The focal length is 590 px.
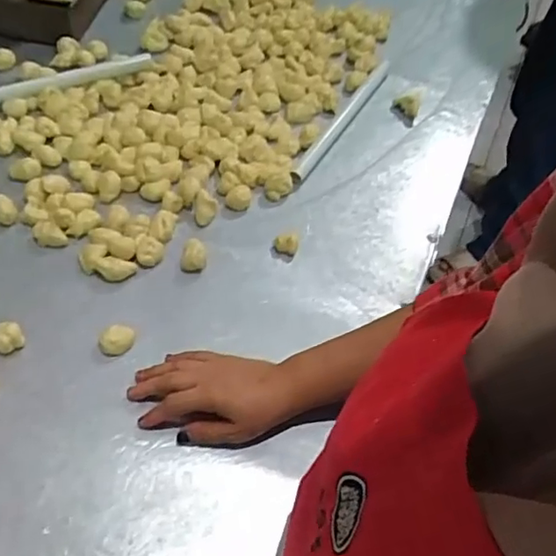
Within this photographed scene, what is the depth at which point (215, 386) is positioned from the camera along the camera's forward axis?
0.540 m

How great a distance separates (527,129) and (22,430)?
4.998 feet

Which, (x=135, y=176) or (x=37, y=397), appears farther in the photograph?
(x=135, y=176)

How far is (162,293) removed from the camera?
0.645 m

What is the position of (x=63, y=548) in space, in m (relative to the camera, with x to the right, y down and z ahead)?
(-0.182, 0.230, 0.494)

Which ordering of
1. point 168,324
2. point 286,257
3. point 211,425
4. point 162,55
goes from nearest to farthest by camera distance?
point 211,425
point 168,324
point 286,257
point 162,55

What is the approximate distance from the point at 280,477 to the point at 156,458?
0.376 feet

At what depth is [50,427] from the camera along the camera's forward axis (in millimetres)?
548

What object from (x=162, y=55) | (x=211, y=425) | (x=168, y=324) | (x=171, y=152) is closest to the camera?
(x=211, y=425)

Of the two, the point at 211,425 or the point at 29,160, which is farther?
the point at 29,160

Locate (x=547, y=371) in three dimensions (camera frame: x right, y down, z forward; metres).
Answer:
(0.094, 0.033, 0.206)

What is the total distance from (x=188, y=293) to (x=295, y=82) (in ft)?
1.299

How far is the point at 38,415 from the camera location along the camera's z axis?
55.4cm

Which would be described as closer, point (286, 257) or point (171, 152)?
point (286, 257)

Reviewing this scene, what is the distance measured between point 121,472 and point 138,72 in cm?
57.8

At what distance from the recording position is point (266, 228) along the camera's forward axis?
71.1 cm

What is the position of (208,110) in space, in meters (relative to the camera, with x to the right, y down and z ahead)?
(-0.097, -0.233, 0.818)

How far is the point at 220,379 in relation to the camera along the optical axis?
21.51 inches

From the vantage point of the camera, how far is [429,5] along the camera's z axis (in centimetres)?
105.7

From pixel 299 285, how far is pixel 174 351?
0.532ft

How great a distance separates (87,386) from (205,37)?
600 millimetres

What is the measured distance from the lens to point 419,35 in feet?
3.273

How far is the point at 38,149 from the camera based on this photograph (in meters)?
0.751
